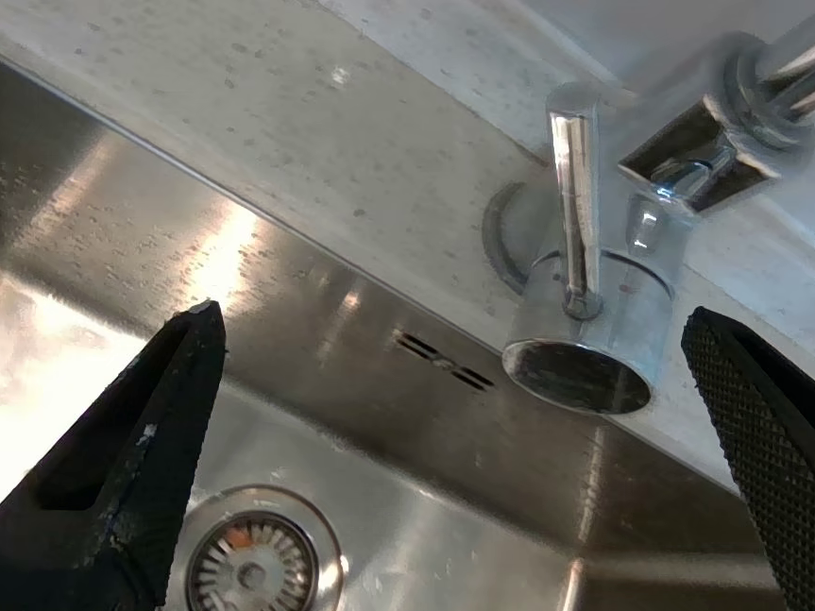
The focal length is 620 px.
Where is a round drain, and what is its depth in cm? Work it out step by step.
Location: (252, 575)
Endpoints: (194, 556), (309, 606)
Apparent span = sqrt((309 - 194)^2 + (606 - 556)^2) = 125 px
True span: about 8.2 cm
Distance from the camera = focal length * true span / apparent span = 620 * 8.2 / 125 = 40.7 cm
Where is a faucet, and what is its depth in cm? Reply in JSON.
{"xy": [714, 138], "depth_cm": 17.2}
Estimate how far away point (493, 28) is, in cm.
24.5
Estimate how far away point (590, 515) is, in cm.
39.4
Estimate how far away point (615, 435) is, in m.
0.283
